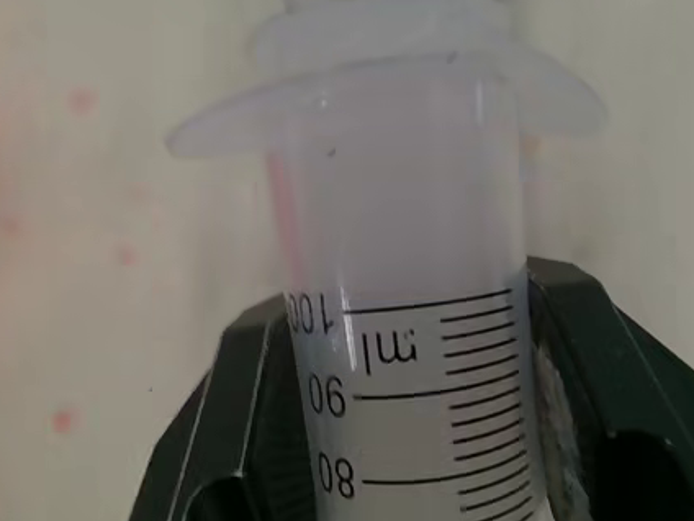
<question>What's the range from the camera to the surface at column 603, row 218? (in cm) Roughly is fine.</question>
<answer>11</answer>
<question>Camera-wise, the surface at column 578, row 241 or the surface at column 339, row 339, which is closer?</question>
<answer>surface at column 339, row 339</answer>
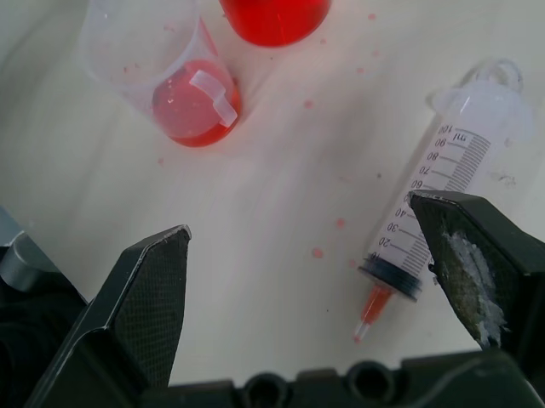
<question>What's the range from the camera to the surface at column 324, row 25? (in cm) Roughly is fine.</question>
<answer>24</answer>
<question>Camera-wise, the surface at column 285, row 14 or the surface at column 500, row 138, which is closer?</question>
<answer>surface at column 500, row 138</answer>
